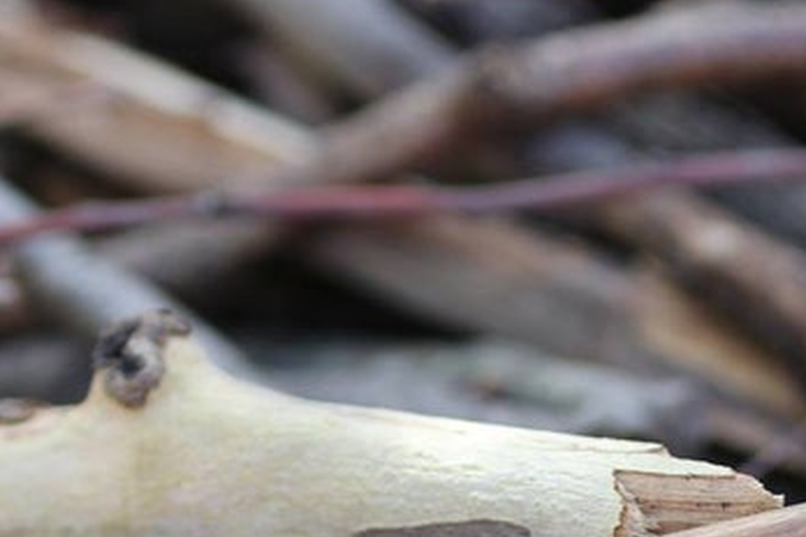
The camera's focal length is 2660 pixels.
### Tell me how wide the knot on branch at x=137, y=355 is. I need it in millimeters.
11

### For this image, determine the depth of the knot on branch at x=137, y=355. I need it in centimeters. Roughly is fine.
42

